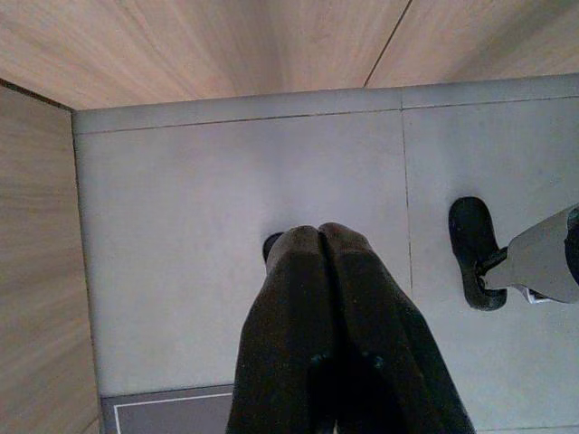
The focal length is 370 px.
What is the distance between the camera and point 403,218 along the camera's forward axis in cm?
64.3

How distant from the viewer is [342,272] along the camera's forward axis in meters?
0.07

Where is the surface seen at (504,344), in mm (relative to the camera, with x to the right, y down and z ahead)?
(378, 228, 649)

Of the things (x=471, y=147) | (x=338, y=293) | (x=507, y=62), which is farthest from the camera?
(x=471, y=147)

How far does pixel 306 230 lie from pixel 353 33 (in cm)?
37.6

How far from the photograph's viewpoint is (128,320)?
672 mm

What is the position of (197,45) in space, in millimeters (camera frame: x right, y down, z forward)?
(-105, -188, 403)

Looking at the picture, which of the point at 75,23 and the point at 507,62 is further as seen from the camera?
the point at 507,62

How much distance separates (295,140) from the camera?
2.130ft

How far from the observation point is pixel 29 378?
1.657ft

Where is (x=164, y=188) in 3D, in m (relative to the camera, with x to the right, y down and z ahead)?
(-0.232, -0.050, 0.662)

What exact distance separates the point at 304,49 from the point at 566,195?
20.62 inches

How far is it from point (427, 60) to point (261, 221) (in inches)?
14.32

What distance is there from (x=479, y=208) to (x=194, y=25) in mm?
533

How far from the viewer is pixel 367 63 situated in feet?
1.63

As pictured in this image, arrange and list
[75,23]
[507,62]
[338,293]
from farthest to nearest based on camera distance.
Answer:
[507,62]
[75,23]
[338,293]

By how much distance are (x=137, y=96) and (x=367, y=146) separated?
0.39m

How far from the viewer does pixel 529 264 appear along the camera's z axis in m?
0.43

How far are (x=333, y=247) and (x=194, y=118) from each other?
62.9cm

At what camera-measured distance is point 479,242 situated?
63.2 centimetres

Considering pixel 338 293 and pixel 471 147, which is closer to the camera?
pixel 338 293

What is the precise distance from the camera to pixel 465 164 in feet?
2.09
